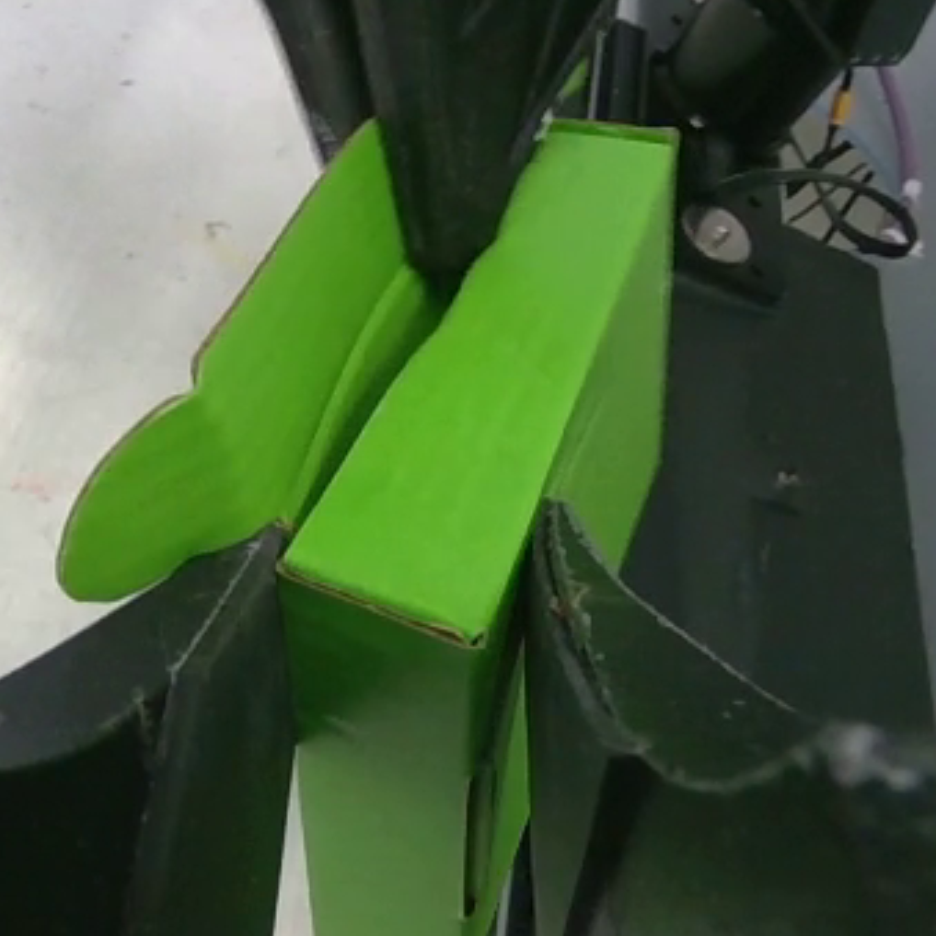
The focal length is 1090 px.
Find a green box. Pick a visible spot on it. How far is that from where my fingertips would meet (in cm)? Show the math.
Where the fingertips would meet: pixel (410, 521), depth ~ 14.9 cm
Green box: pixel (523, 404), depth ~ 13.9 cm
Ahead = object depth - fingertip depth = 13.9 - 14.9 = -1.0 cm
Right of the fingertips ~ 1.5 cm
Down from the fingertips ~ -1.6 cm
Total distance = sqrt(ahead**2 + right**2 + down**2) = sqrt((-1.0)**2 + 1.5**2 + (-1.6)**2) = 2.4 cm
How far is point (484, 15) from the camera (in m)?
0.144
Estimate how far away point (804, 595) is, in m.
0.345
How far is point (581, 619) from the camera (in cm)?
9.8
